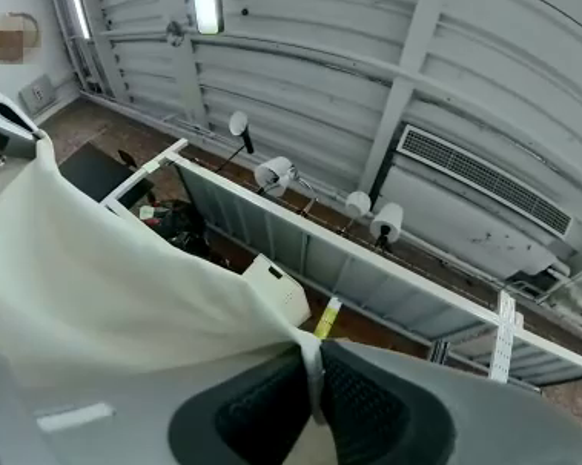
Give me the depth of the spot at pixel [264, 221]. Reply in plain English.
The spot at pixel [264, 221] sits 119.6 cm from the camera.

What's the distance from my viewpoint to the spot at pixel [257, 226]? Reply in plain English.
The camera is separated from the spot at pixel [257, 226] by 130.4 cm.

Work out which of the spot at pixel [289, 214] and the spot at pixel [148, 183] is closer to the camera. Reply in plain English.
Of the spot at pixel [148, 183] and the spot at pixel [289, 214], the one nearer the lens is the spot at pixel [289, 214].

How far does the camera sit from the spot at pixel [472, 342]? Reply in plain English.
From the lens, the spot at pixel [472, 342] is about 98.9 cm away.

Length of the straight line joining the spot at pixel [148, 183] and the spot at pixel [264, 221]? Reply in plain English.
The vector from the spot at pixel [148, 183] to the spot at pixel [264, 221] has a length of 79.8 cm.

